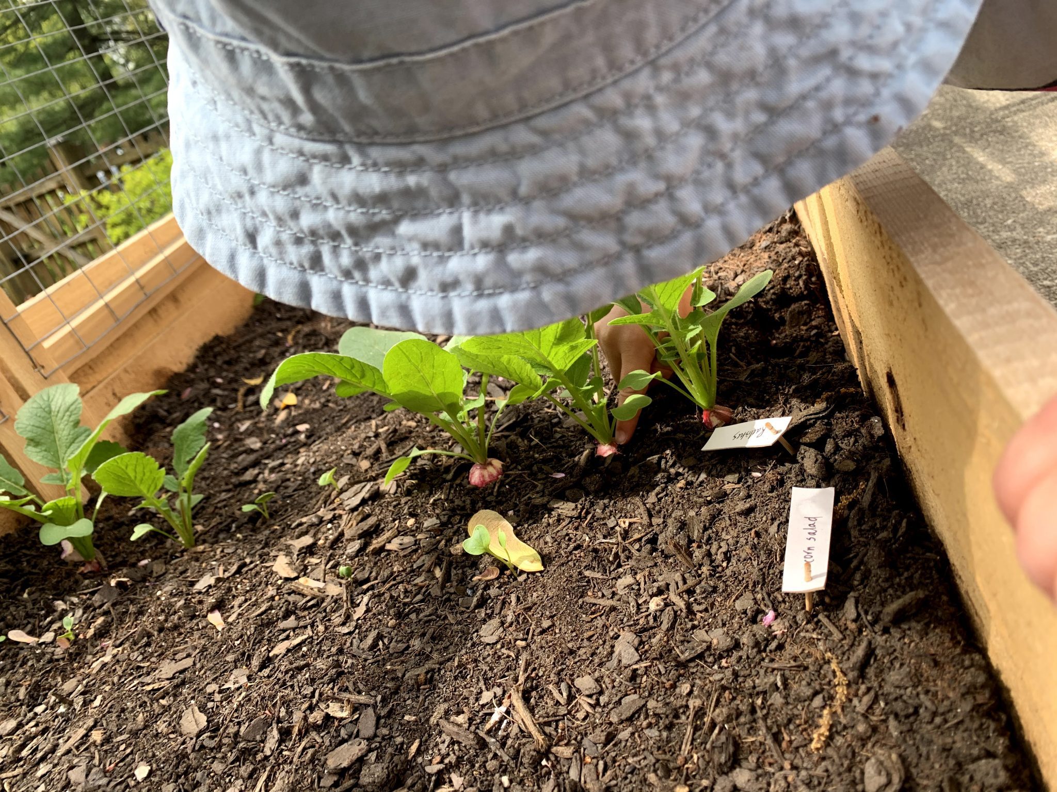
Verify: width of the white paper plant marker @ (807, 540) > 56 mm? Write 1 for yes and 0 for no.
0

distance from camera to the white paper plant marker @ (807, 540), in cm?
61.8 cm

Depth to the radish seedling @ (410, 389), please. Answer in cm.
71.3 cm

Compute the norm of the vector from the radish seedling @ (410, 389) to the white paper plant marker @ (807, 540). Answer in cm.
25.3 cm

